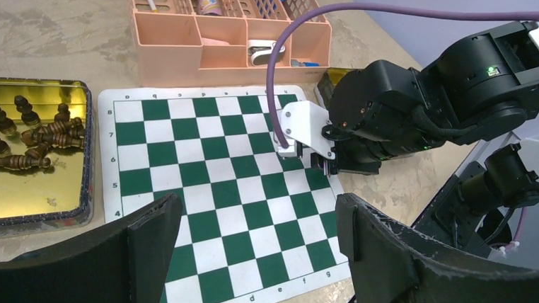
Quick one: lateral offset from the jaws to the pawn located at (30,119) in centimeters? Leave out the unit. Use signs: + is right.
-29.7
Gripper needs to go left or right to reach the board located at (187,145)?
left
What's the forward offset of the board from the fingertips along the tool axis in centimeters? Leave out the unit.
21.5
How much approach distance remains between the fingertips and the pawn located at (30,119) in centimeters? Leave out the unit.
19.5
